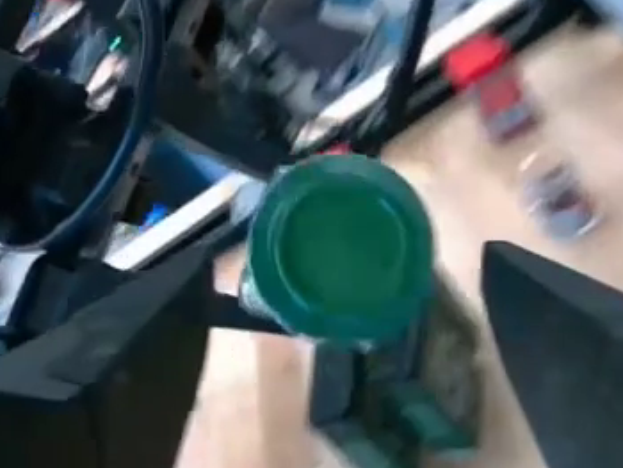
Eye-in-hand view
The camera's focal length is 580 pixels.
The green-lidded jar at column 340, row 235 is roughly 0.042 m across.
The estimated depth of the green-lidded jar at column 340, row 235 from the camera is 0.133 m.
